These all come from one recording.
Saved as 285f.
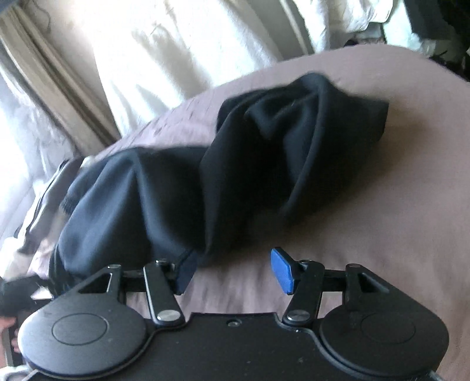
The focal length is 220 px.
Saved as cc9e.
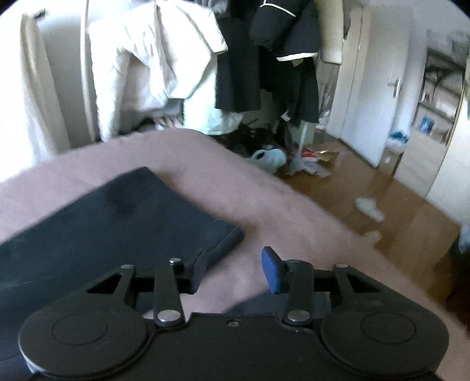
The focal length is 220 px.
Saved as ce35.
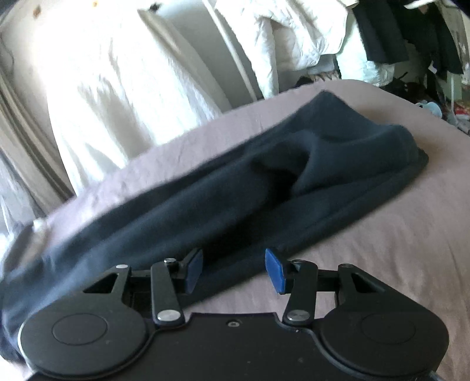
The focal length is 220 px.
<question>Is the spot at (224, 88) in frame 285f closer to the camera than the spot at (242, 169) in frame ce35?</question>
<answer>Nope</answer>
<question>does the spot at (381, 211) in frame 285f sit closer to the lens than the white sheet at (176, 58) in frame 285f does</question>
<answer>Yep</answer>
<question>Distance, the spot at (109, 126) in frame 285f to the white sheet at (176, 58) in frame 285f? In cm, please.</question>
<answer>75.9 cm</answer>
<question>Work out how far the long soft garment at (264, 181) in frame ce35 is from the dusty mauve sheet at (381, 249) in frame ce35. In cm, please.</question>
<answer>14.3 cm</answer>
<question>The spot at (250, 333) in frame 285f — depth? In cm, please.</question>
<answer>5.2 cm</answer>
